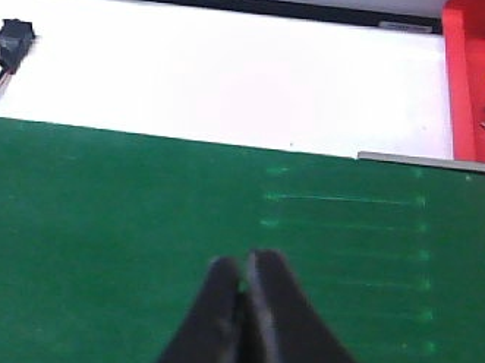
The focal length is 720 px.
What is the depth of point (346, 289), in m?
0.33
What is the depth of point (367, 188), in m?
0.36
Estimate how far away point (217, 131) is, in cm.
46.8
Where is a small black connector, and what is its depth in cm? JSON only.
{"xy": [16, 35], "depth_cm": 49.4}
